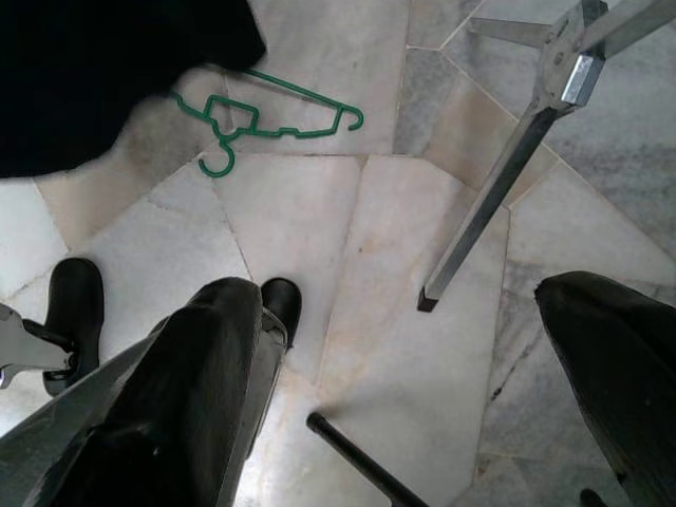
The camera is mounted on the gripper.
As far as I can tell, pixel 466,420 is 66 cm from the camera.
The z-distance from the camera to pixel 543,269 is 67 cm.
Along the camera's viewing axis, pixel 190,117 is 63 cm out.
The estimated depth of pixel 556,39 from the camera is 34 cm.
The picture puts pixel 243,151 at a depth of 64 cm.
